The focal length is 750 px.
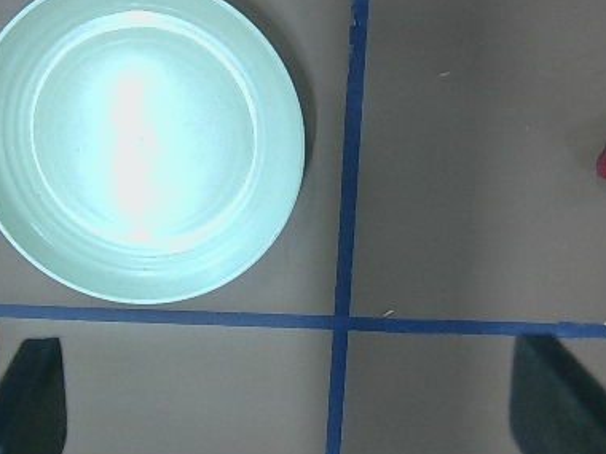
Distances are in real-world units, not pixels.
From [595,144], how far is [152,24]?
0.270m

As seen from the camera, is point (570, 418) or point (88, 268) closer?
point (570, 418)

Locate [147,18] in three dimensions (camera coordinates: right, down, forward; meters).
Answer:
(-0.088, -0.119, 0.412)

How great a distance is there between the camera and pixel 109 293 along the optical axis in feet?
1.497

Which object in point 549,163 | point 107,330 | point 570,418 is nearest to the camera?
point 570,418

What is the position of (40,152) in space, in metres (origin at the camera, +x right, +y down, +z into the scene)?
(-0.160, -0.045, 0.441)

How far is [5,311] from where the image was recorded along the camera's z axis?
488 millimetres

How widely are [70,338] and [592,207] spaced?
1.126 ft

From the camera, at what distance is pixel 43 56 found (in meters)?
0.417

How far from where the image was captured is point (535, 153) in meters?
0.458

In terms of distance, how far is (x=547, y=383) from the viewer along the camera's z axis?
13.4 cm

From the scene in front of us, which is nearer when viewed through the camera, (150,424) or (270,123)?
(270,123)

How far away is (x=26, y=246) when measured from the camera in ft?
1.458

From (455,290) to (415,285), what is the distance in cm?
2.5

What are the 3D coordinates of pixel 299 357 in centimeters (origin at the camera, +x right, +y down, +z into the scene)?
(-0.3, 8.6, 50.5)

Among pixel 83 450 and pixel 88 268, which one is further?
pixel 83 450

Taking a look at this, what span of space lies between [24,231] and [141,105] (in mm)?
106

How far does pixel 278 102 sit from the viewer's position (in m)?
0.425

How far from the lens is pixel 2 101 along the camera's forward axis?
42.1 cm

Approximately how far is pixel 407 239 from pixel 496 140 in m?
0.081

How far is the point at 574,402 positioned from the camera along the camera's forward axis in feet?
0.407

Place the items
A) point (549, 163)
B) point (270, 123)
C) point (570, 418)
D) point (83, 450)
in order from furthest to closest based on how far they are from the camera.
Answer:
1. point (83, 450)
2. point (549, 163)
3. point (270, 123)
4. point (570, 418)

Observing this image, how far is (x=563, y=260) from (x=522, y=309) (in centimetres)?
4.1
